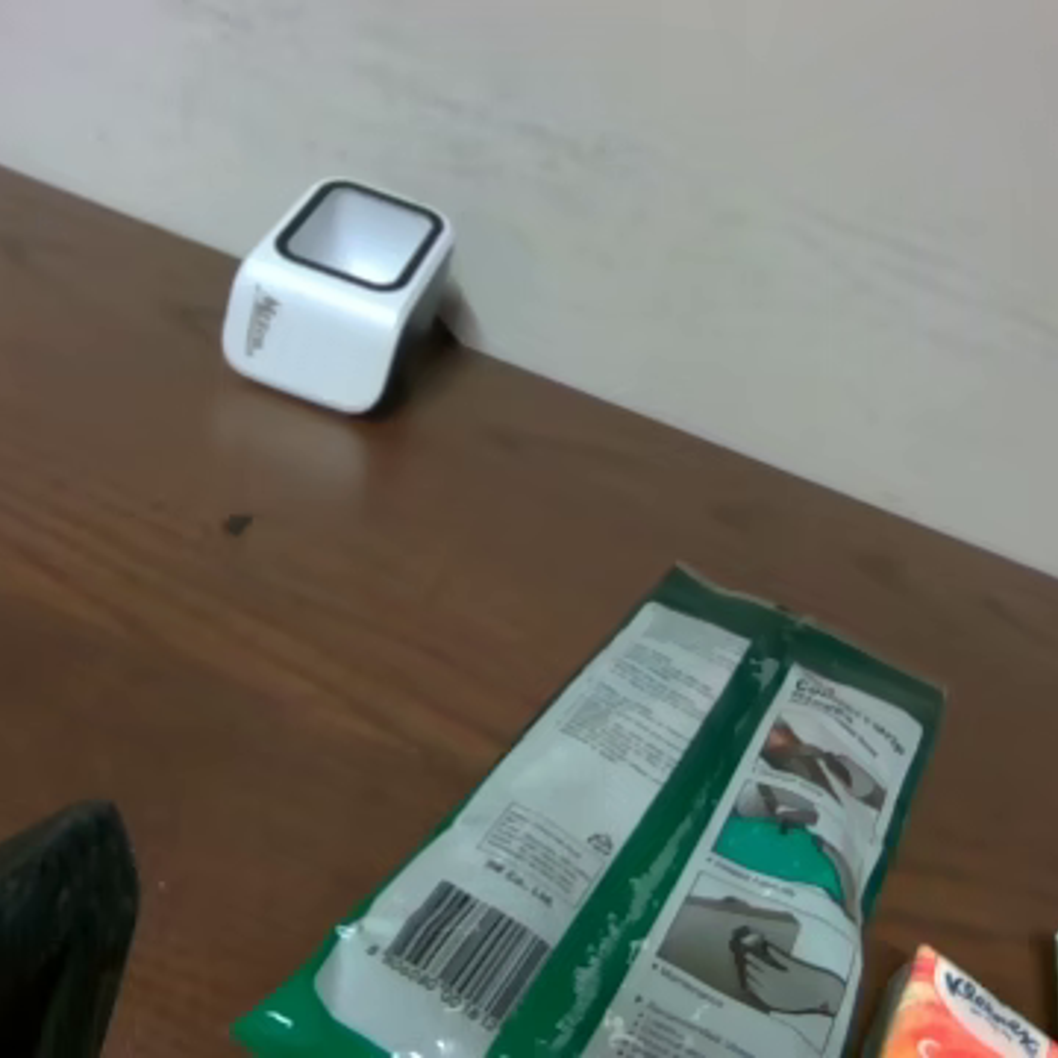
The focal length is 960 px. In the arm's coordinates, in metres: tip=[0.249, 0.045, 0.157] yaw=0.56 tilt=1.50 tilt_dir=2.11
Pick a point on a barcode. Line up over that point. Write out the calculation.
Barcode: pixel (465, 950)
Going straight down, the gripper lands: below the image
Offset right in the image ≈ 0.008 m
Offset up in the image ≈ 0.100 m
Image right, in the arm's axes = (cos(yaw), sin(yaw)) = (cos(0.56), sin(0.56)) = (0.847, 0.531)
Image up, in the arm's axes = (-sin(yaw), cos(yaw)) = (-0.531, 0.847)
Move = offset right * image right + offset up * image up = 0.008 * (0.847, 0.531) + 0.100 * (-0.531, 0.847) = (-0.046, 0.089) m
Goal = tip + move = (0.249, 0.045) + (-0.046, 0.089) = (0.203, 0.134) m
Length of the move = sqrt((-0.046)^2 + 0.089^2) = 0.100 m
Lined up before moving (within 0.02 m)? 0.100 >= 0.02, so no
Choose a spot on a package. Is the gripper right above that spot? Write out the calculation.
Package: pixel (621, 915)
Going straight down, the gripper lands: below the image
Offset right in the image ≈ 0.052 m
Offset up in the image ≈ 0.121 m
Image right, in the arm's axes = (cos(yaw), sin(yaw)) = (cos(0.56), sin(0.56)) = (0.847, 0.531)
Image up, in the arm's axes = (-sin(yaw), cos(yaw)) = (-0.531, 0.847)
Move = offset right * image right + offset up * image up = 0.052 * (0.847, 0.531) + 0.121 * (-0.531, 0.847) = (-0.020, 0.130) m
Goal = tip + move = (0.249, 0.045) + (-0.020, 0.130) = (0.229, 0.175) m
Length of the move = sqrt((-0.020)^2 + 0.130^2) = 0.132 m
Lined up (within 0.02 m)? 0.132 >= 0.02, so no
